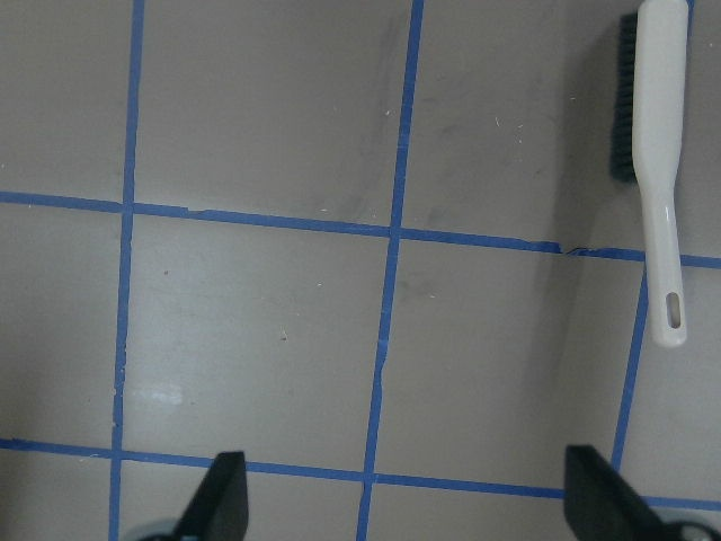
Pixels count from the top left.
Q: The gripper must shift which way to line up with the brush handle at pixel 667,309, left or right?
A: Hmm, right.
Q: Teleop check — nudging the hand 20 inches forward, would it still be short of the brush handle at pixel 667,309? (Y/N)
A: N
